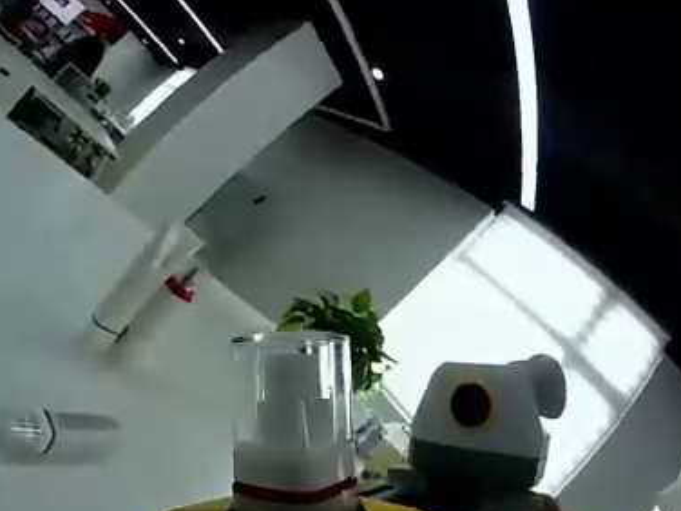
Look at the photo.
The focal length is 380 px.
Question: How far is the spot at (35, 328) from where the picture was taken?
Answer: approximately 296 millimeters

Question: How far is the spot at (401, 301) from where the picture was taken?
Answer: approximately 2696 millimeters

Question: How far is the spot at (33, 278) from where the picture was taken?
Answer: approximately 359 millimeters

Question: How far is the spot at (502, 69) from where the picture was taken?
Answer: approximately 2208 millimeters

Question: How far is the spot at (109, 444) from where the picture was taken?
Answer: approximately 267 millimeters

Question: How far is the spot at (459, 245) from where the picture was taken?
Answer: approximately 2800 millimeters

